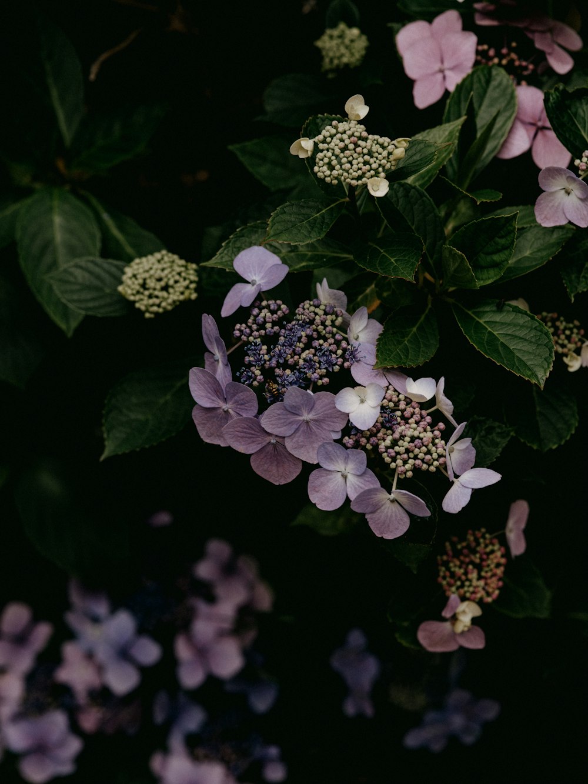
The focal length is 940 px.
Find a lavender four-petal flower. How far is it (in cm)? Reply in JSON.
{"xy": [304, 421], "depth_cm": 40.8}
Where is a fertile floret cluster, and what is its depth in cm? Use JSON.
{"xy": [291, 346], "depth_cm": 41.2}
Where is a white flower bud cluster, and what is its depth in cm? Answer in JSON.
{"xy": [355, 153], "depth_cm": 40.5}
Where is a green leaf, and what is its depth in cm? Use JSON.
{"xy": [54, 246], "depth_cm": 55.5}
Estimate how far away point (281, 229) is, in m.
0.42
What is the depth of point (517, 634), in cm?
63.1
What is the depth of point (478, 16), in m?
0.52
